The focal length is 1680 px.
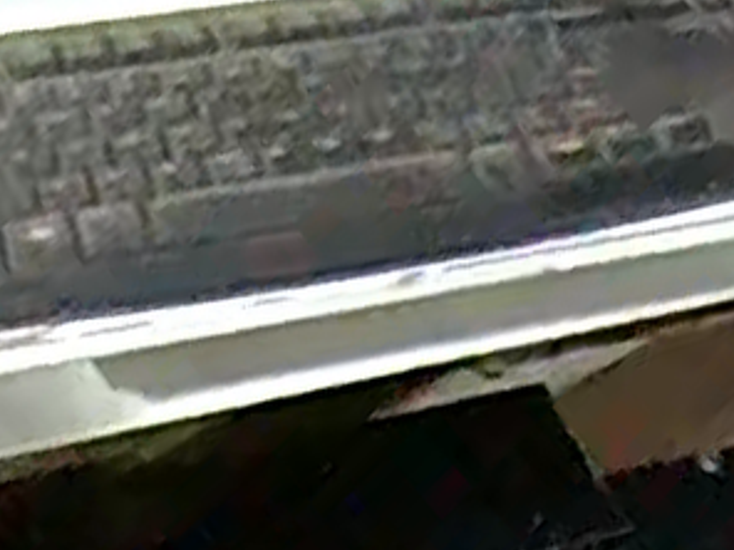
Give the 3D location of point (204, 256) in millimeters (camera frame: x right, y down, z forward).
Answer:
(-54, -6, 563)

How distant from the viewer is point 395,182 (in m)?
0.584

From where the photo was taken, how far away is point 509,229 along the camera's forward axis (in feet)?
1.910

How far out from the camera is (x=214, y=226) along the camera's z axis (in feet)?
1.864

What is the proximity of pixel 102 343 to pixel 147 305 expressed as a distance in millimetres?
24

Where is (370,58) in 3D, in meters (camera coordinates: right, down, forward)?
(0.001, -0.081, 0.629)

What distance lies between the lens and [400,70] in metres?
0.626

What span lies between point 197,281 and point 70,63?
0.394 ft

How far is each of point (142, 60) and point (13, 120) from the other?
0.183 ft

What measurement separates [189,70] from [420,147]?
3.78 inches

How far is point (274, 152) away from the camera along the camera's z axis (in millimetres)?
589

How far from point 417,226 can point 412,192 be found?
0.043ft

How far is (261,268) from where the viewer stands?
56.5 centimetres

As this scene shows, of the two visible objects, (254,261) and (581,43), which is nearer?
(254,261)

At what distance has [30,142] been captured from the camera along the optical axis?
59.3 cm

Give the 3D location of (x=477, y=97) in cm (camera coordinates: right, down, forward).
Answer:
(4.0, -6.5, 61.4)

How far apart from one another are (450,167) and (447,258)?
0.041 meters

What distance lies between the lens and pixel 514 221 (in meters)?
0.582

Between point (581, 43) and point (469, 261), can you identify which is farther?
point (581, 43)

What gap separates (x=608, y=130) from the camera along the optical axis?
602 millimetres
